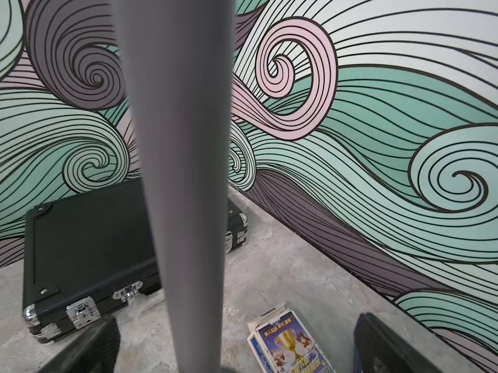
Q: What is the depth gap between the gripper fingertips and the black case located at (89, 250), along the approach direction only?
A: 19.8 cm
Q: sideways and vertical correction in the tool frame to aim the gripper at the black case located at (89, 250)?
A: Left 20.0 cm; down 12.9 cm
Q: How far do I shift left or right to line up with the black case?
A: Left 20.0 cm
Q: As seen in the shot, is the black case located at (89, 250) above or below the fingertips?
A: Above
